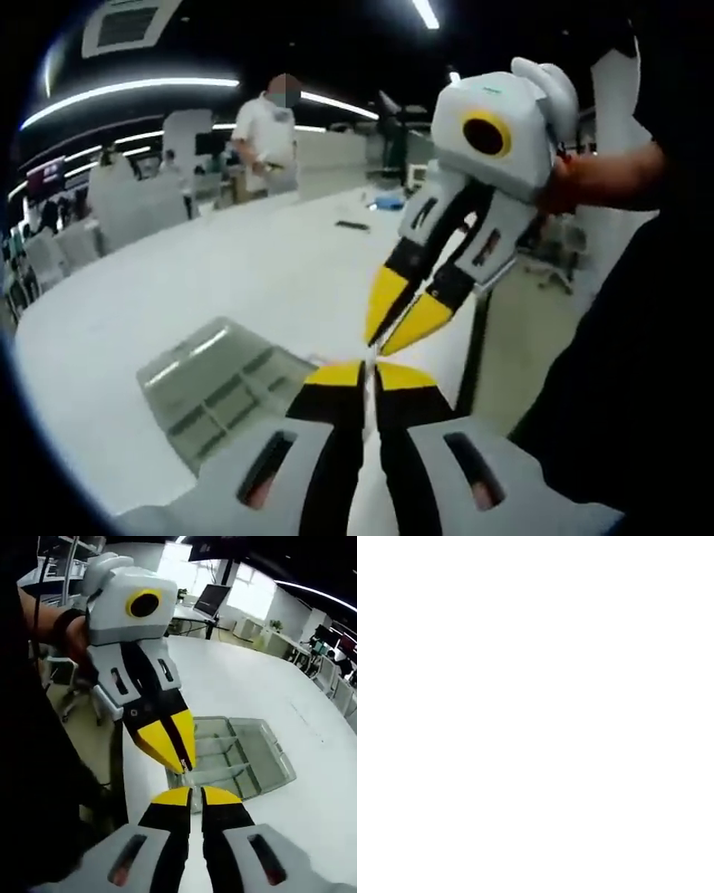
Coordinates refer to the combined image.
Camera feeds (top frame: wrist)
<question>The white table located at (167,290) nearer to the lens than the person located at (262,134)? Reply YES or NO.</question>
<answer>YES</answer>
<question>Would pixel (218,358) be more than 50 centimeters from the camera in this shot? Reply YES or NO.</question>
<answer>NO</answer>
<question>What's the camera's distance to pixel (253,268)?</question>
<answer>47.8 centimeters</answer>
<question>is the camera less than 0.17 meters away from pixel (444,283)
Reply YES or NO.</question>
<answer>YES</answer>
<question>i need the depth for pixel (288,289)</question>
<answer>41.2 centimeters</answer>
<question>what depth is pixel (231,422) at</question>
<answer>16.9 centimeters</answer>
